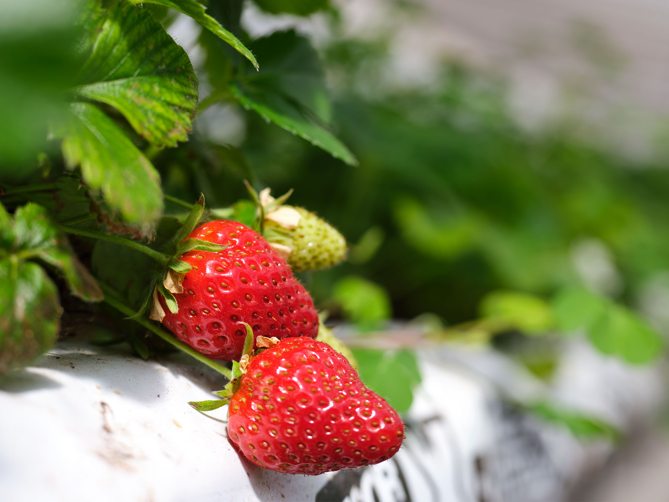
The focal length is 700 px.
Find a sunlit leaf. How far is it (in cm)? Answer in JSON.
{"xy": [140, 74], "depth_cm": 15.6}
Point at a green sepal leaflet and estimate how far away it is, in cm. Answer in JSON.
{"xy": [198, 246], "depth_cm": 16.2}
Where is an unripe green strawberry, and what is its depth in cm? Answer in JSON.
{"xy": [305, 239], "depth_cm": 19.3}
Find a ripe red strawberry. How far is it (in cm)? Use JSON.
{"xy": [310, 411], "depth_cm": 15.3}
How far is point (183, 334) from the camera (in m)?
0.164
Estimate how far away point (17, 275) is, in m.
0.131
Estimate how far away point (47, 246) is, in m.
0.135
